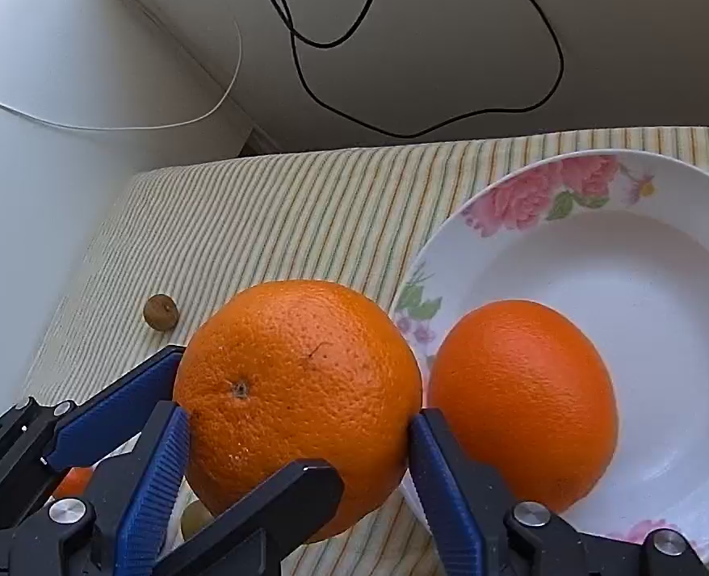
Operator: Depth-wise, point (568, 424) or the brown nut at (161, 312): which comes first?
Robot: Point (568, 424) is closest.
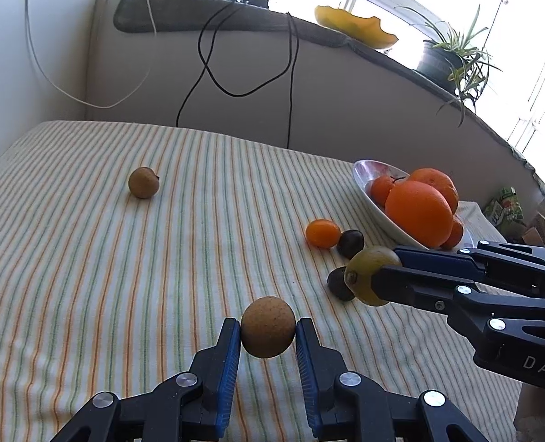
Operator: Depth-wise, the speckled brown ball at (268, 326) or point (394, 218): which comes first?
Robot: The speckled brown ball at (268, 326) is closest.
